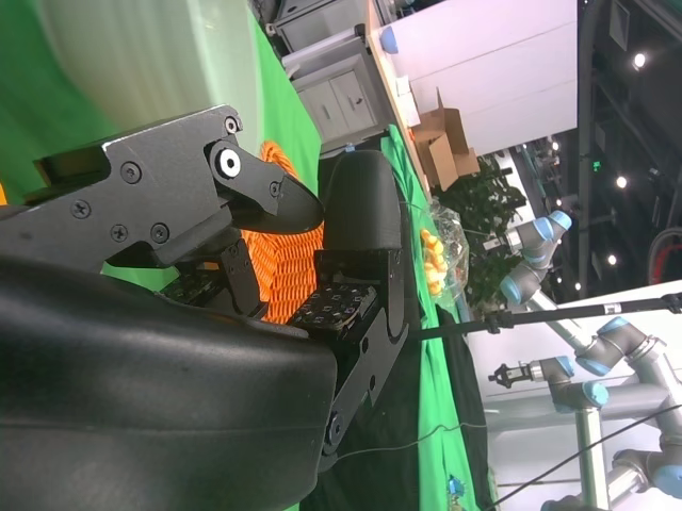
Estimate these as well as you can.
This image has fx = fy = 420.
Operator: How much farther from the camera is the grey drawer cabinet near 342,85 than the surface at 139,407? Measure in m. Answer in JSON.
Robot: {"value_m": 2.26}
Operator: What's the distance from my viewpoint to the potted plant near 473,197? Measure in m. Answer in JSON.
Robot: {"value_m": 4.72}
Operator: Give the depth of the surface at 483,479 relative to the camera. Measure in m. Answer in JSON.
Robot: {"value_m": 1.14}
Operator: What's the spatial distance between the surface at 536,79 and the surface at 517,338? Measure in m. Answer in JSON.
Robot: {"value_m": 1.72}
